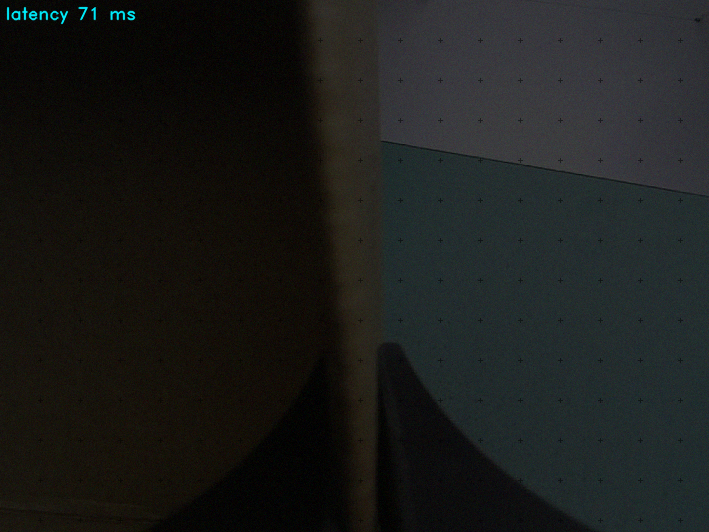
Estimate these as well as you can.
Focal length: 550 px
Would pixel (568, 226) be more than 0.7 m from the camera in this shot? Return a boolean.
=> False
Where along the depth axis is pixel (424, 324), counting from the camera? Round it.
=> That's 0.52 m.
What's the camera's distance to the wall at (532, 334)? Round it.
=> Approximately 0.51 m.
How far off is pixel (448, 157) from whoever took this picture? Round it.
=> About 0.64 m from the camera.
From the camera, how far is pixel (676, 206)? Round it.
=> About 0.59 m.
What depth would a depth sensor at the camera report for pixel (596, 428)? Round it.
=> Roughly 0.46 m from the viewpoint.
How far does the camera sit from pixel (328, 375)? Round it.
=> Roughly 0.10 m.
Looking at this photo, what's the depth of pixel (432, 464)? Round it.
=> Pixel (432, 464) sits about 0.07 m away.
